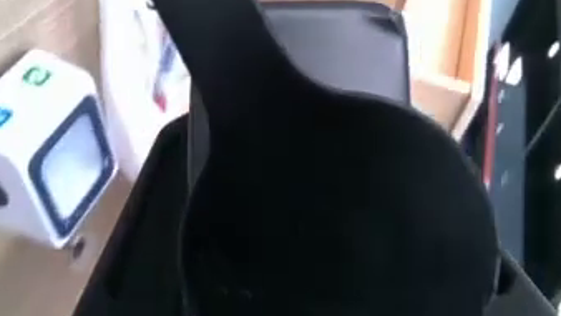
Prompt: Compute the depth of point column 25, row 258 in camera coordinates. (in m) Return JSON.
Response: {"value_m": 0.485}

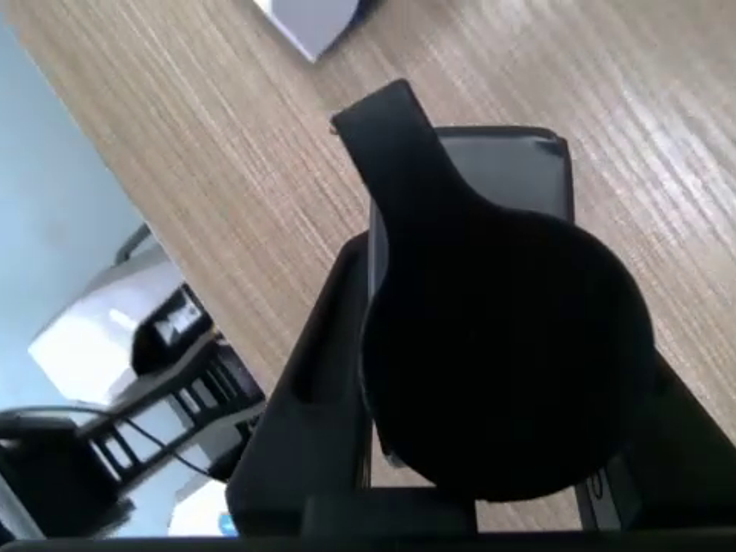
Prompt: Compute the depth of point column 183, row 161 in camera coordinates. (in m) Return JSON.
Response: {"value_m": 0.230}

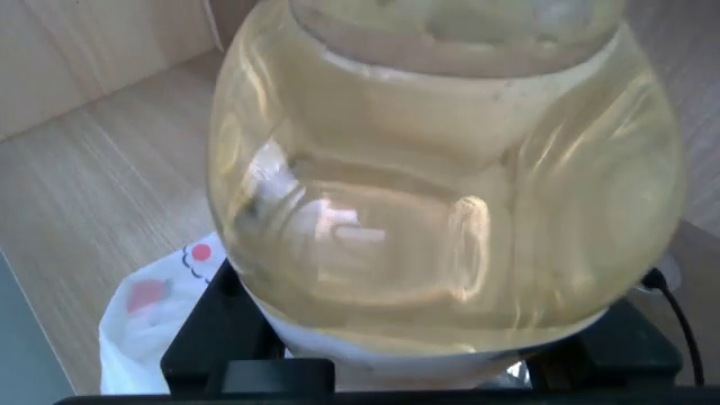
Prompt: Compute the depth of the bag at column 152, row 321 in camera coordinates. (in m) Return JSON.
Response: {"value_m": 0.215}

